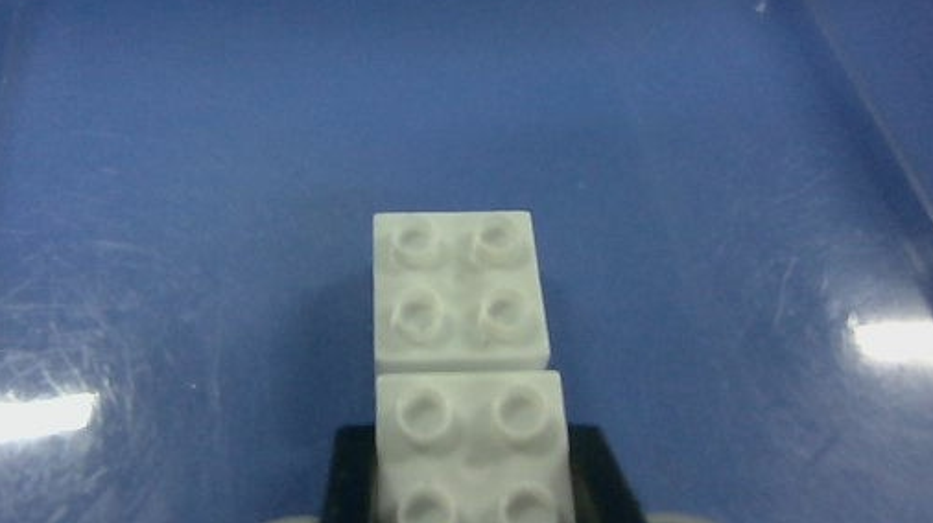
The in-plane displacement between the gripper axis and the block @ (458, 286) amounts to 2 mm to the left and 37 mm up.
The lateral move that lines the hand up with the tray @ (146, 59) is 80 mm to the left.
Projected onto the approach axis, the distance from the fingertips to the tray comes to 69 mm.
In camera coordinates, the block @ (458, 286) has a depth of 159 mm.
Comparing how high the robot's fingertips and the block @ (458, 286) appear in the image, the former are lower.
